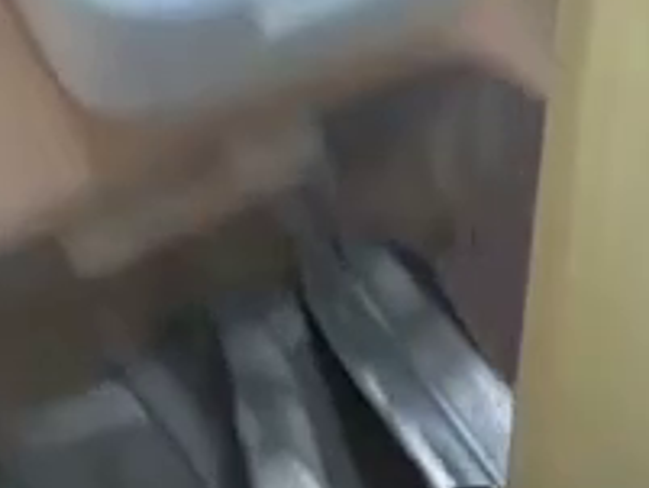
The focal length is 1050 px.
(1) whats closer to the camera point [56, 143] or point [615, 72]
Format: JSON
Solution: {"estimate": "point [615, 72]"}
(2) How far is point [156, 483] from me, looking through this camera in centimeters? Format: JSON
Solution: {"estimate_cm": 24.8}
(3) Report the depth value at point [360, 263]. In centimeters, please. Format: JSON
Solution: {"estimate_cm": 26.3}
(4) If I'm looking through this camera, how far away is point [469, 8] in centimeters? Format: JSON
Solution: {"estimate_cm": 31.7}
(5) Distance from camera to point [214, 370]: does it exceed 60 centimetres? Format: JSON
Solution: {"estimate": false}
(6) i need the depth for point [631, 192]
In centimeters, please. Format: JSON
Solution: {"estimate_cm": 9.7}
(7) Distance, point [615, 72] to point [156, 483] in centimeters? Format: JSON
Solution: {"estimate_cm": 17.8}
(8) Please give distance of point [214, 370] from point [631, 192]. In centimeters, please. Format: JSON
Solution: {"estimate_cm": 17.2}
